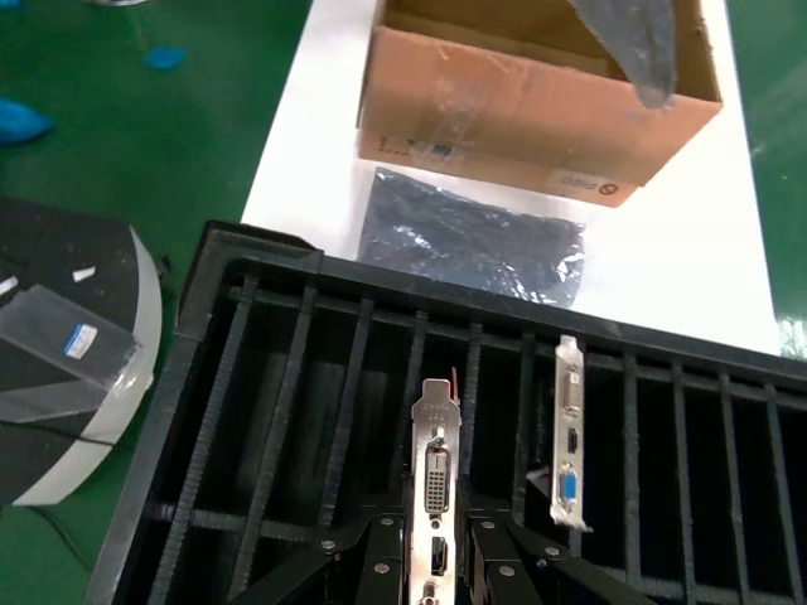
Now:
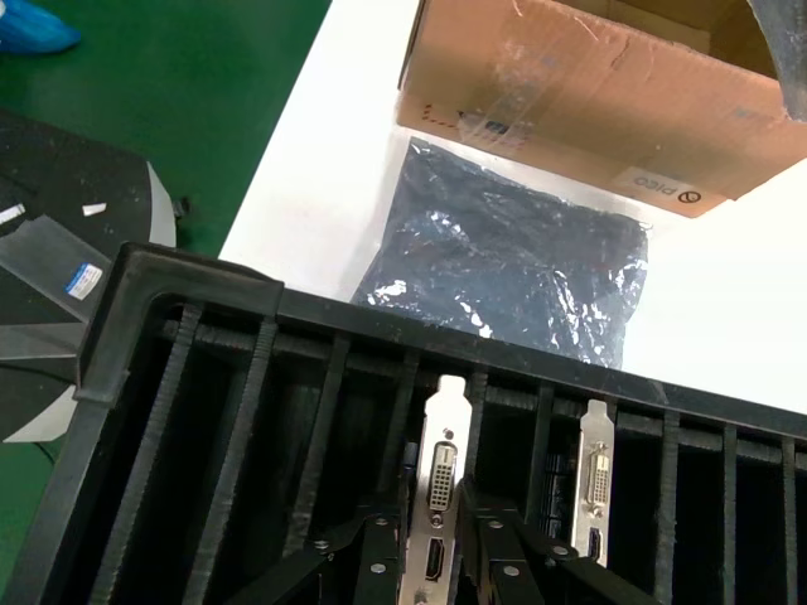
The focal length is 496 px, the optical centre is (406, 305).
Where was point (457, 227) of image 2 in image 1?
[420, 237]
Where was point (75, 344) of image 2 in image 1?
[76, 401]
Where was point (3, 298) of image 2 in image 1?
[3, 365]
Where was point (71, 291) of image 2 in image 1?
[68, 352]
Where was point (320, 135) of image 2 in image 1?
[296, 173]
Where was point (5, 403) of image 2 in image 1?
[12, 466]
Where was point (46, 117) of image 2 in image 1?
[24, 199]
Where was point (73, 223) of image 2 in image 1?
[65, 289]
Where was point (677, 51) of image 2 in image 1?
[567, 72]
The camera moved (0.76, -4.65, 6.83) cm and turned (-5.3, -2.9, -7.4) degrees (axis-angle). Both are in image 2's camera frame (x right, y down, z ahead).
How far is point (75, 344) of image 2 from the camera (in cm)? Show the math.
Same point in image 1: (76, 401)
Lens distortion: small
Without the rotation = (76, 401) rotated by (5.3, 2.9, 7.4) degrees = (108, 312)
Shift in x = 108 − 75 = 33 px
Pixels from centre = 108 − 406 = -298 px
Depth = (focal length × move right − pixels from centre × move ahead) / shift = (496 × 0.76 − (-298) × 6.83) / 33 = (376.96 − (-2035.34)) / 33 = 2412.3 / 33 = 73.1 cm
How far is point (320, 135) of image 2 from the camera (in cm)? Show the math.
Same point in image 1: (296, 173)
Lens distortion: small
Without the rotation = (296, 173) rotated by (5.3, 2.9, 7.4) degrees = (340, 112)
Shift in y = 112 − 135 = -23 px
Pixels from centre = 112 − 305 = -193 px
Depth = (focal length × move down − pixels from centre × move ahead) / shift = (496 × (-4.65) − (-193) × 6.83) / (-23) = (-2306.4 − (-1318.19)) / (-23) = -988.21 / (-23) = 43.0 cm
